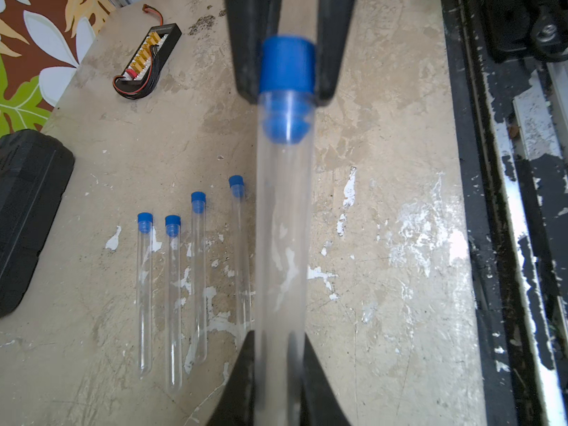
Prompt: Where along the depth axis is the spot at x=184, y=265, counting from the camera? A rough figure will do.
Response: 26 cm.

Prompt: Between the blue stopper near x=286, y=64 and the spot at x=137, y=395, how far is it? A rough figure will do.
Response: 29 cm.

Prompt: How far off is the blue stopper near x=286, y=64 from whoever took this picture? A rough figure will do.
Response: 6 cm.

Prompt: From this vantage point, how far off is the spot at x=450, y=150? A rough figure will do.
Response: 22 cm.

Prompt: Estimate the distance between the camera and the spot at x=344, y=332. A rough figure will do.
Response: 19 cm.

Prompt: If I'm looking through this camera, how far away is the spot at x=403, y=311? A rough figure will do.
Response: 19 cm.

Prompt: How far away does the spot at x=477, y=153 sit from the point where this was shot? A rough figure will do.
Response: 23 cm.

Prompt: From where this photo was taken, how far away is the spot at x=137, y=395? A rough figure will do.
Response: 22 cm.

